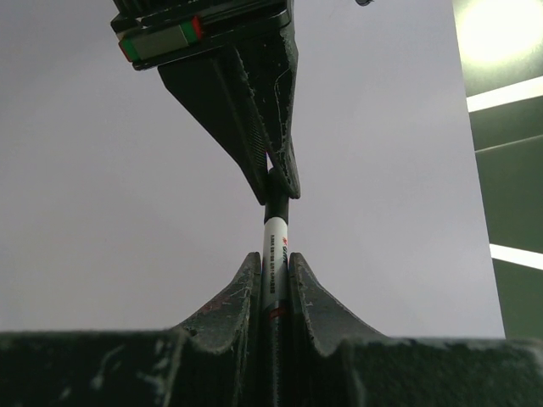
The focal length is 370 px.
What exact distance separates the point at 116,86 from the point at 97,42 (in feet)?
0.248

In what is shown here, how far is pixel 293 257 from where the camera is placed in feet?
0.404

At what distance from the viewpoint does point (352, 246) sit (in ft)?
2.326

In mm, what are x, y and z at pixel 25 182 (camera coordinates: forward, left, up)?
(608, 398, 34)

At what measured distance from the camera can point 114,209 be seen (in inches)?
25.07

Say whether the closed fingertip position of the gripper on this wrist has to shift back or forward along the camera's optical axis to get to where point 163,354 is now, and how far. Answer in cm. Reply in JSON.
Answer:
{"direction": "back", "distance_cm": 11.7}

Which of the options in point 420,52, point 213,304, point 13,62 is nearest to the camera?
point 213,304

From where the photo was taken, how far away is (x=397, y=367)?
30mm

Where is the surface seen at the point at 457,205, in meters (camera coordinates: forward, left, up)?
(0.747, -0.390, -0.004)

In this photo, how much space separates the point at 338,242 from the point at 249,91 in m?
0.590

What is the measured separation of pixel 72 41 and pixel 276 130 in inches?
23.99

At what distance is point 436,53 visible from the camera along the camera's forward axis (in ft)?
2.350

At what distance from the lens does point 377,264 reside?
721 millimetres

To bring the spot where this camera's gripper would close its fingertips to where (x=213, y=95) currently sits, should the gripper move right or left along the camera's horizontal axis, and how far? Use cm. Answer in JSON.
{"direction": "left", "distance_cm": 2.5}

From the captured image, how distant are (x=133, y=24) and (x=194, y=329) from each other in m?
0.111

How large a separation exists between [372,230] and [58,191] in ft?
1.845

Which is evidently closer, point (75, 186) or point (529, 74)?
point (75, 186)

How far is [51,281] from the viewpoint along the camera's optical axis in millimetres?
621

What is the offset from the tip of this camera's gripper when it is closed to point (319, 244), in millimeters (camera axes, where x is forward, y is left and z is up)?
(548, -89, -57)

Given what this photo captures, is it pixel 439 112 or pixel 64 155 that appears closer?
pixel 64 155

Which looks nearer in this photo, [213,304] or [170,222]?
[213,304]

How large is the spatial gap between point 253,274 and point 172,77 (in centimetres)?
8.2

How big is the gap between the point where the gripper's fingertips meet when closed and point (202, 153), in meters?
0.537

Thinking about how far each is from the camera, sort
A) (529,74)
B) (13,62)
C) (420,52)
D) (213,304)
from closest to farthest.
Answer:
(213,304) → (13,62) → (420,52) → (529,74)

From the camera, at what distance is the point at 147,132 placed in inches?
25.23

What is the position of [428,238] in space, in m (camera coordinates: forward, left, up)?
(0.739, -0.324, -0.072)

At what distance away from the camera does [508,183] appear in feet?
3.131
